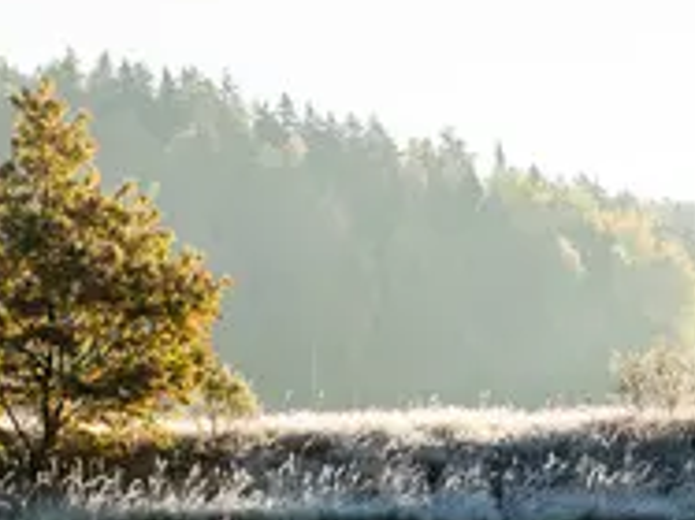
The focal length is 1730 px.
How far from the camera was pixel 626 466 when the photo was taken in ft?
81.8

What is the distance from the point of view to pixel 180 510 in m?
21.6

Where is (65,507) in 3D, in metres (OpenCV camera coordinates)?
(-3.65, 3.19, 22.19)

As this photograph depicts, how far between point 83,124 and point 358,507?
7780mm

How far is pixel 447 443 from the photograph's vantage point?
26361 mm

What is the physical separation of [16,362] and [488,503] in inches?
277

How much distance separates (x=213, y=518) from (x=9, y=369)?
461 centimetres

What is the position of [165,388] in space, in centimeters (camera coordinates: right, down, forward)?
(-257, 181, 2426)

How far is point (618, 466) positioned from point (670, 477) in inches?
39.9

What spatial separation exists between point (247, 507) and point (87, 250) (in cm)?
493

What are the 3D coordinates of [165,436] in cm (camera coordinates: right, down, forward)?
(-268, 259, 2526)

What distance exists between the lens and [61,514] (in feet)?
71.0

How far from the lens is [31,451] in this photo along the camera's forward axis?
80.4 ft

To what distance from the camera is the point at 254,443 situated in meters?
26.4

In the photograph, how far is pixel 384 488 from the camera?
24.1m

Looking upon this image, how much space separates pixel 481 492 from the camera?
77.2ft

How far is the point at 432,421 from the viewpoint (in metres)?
27.9

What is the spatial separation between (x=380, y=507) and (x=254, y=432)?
5465mm
